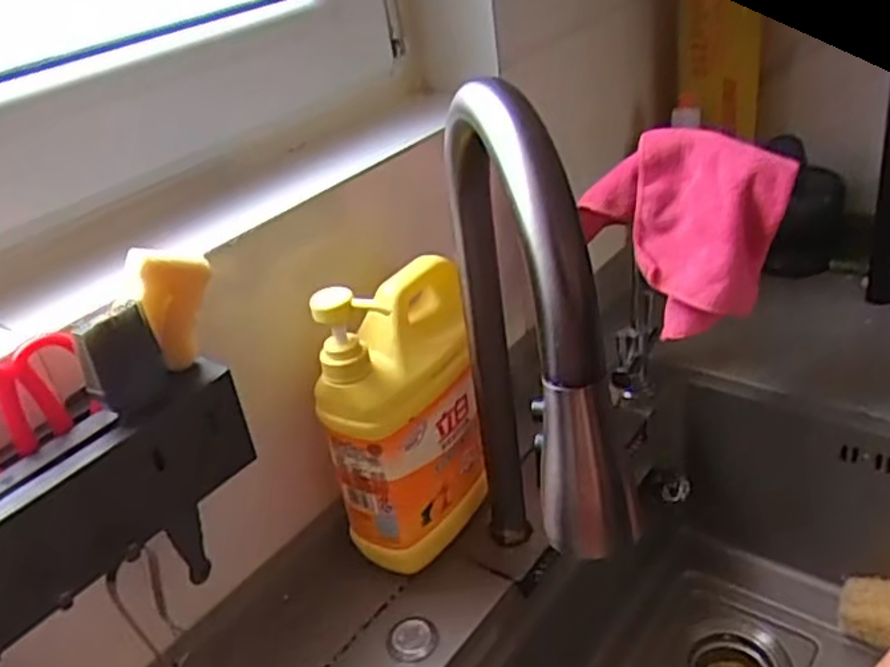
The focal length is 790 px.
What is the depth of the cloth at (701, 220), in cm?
67.5
